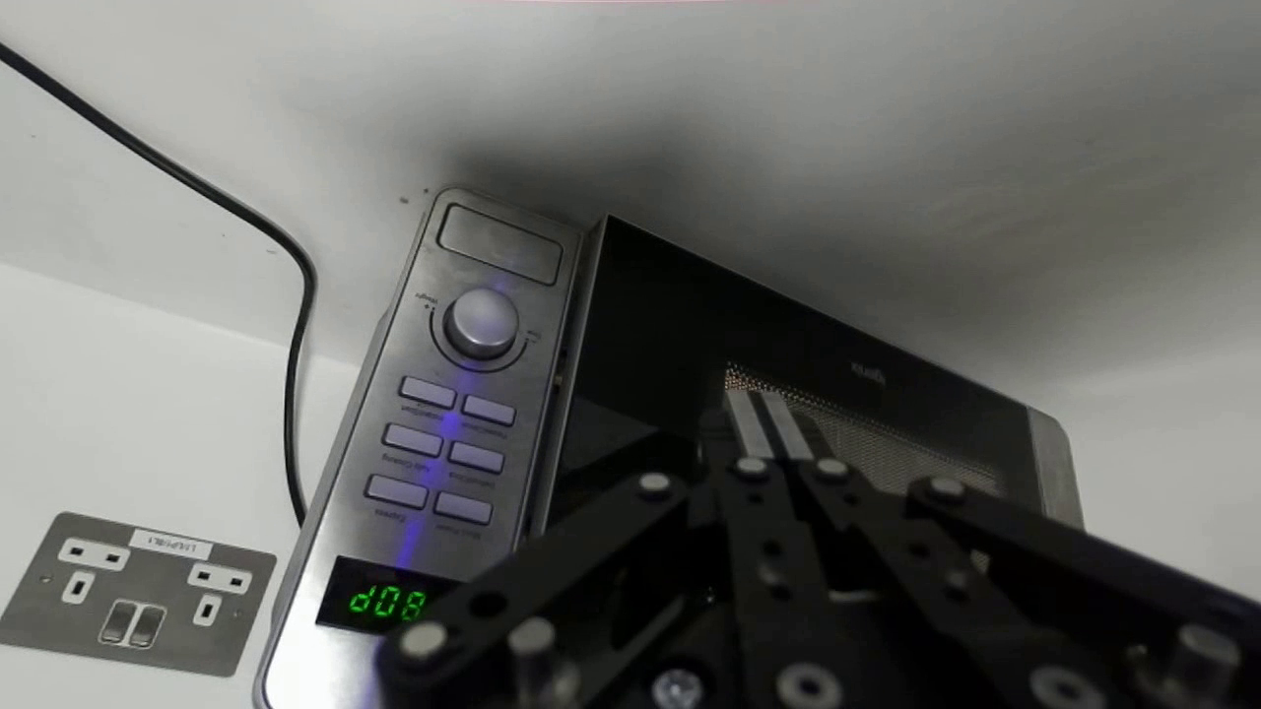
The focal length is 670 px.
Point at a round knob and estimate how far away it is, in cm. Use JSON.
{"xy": [484, 322], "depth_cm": 30.1}
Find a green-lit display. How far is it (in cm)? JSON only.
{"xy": [380, 600], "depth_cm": 25.2}
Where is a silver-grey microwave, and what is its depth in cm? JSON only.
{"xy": [680, 326], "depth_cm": 33.9}
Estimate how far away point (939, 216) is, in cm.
33.1
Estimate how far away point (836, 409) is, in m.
0.363
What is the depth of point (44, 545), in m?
0.467
